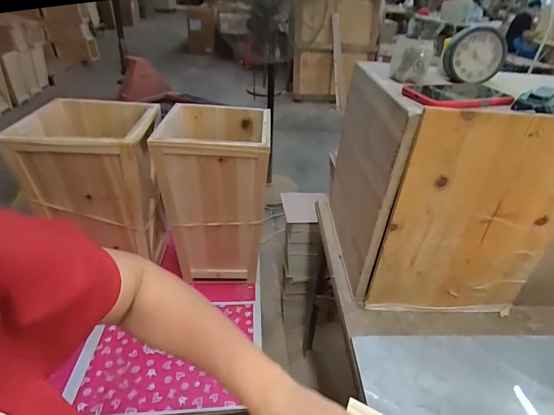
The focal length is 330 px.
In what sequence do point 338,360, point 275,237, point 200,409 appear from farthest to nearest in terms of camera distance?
point 275,237
point 338,360
point 200,409

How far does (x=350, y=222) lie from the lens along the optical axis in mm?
728

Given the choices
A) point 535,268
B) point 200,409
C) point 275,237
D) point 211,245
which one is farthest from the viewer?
point 275,237

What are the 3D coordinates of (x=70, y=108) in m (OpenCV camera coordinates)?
(-0.517, -0.249, 0.865)

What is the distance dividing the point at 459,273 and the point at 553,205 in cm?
17.4

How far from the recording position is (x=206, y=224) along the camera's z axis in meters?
0.831

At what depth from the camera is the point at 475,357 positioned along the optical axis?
51.4 cm

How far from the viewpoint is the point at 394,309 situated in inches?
24.05

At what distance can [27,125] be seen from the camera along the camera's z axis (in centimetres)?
72.3

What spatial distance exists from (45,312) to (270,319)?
1307 mm

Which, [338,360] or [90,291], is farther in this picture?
[338,360]

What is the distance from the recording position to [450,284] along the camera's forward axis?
1.895ft

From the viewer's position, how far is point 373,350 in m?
0.532

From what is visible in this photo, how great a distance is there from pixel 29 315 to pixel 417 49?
0.574 meters

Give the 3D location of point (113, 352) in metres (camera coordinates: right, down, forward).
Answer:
(-0.374, 0.335, 0.790)

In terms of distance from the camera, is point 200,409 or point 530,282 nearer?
point 530,282

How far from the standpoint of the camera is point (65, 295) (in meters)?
0.272

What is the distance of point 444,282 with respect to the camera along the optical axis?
1.884ft

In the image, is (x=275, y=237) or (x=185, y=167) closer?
(x=185, y=167)

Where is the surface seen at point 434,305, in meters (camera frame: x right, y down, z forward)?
(0.296, 0.185, 0.611)

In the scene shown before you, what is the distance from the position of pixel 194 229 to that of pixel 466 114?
0.648 m

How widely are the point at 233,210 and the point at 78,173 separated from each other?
0.335m

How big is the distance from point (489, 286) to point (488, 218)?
0.528ft
